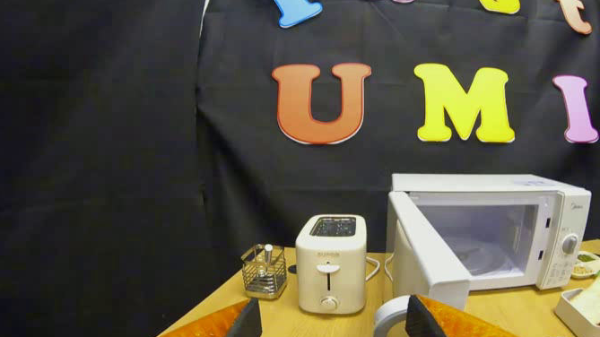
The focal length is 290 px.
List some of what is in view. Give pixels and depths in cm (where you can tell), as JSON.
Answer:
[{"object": "small wire basket", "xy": [264, 270]}, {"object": "white microwave", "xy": [485, 230]}, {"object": "white toaster", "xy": [331, 262], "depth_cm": 42.9}]

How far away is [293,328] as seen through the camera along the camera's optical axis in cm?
40.6

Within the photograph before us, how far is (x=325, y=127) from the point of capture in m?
0.846

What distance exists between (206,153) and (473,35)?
3.308ft

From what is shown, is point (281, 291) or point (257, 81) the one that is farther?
point (257, 81)

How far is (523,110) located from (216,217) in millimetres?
1096

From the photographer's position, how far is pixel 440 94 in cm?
78.9

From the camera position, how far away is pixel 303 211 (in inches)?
33.87

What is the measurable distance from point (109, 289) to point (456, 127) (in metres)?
1.149

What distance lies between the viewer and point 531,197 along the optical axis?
0.370 metres

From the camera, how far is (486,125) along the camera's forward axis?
2.471 feet

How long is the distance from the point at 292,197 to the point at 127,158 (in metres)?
0.503

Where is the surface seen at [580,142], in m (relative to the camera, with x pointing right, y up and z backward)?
(0.958, 0.120, -0.631)

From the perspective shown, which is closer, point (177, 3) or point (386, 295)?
point (386, 295)

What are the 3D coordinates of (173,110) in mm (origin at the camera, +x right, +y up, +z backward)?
(-386, 198, -795)

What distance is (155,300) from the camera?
70.4 centimetres

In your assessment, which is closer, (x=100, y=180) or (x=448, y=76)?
(x=100, y=180)

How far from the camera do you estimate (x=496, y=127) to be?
74.4cm
